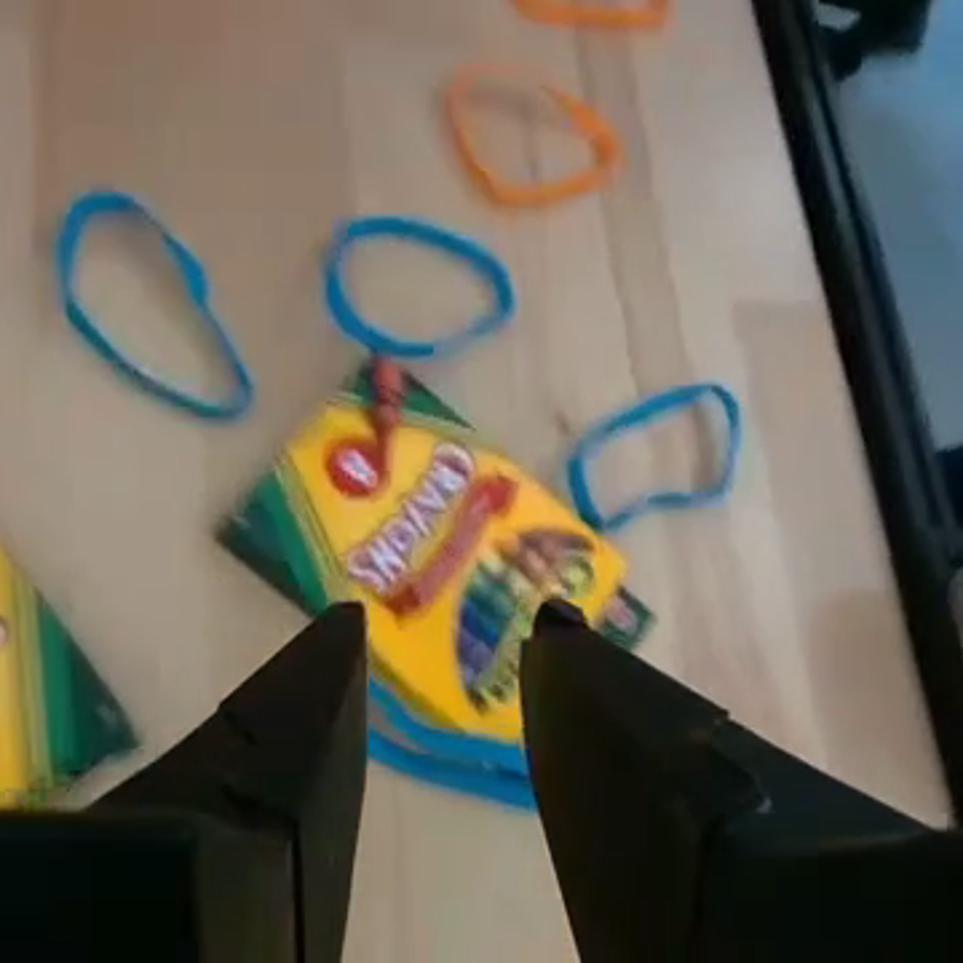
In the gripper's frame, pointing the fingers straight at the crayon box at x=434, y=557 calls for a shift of 0.4 in right and 1.6 in down.
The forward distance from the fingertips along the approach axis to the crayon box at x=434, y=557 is 4.6 in.
